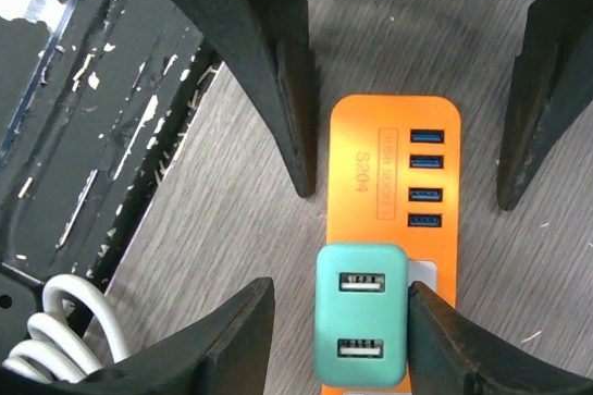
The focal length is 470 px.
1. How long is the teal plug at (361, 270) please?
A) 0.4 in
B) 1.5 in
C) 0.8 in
B) 1.5 in
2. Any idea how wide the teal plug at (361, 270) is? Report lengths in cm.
2.4 cm.
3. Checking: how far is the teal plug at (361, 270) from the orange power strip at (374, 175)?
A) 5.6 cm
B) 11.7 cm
A) 5.6 cm
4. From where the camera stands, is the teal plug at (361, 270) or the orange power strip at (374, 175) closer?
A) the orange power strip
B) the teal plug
B) the teal plug
